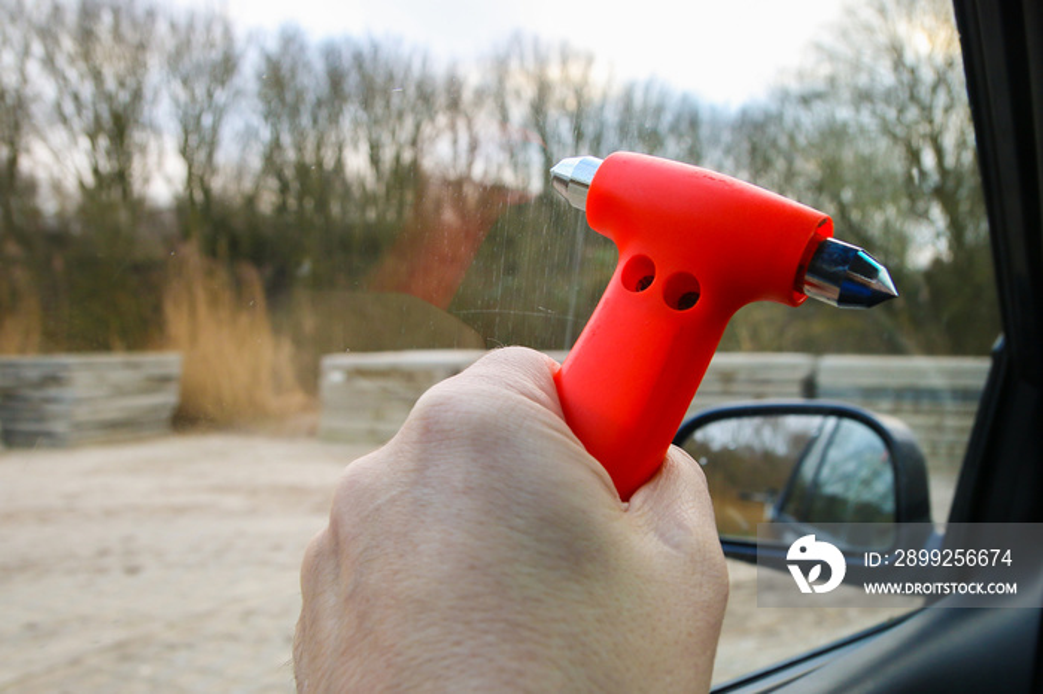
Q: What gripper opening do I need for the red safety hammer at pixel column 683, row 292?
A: 7 cm
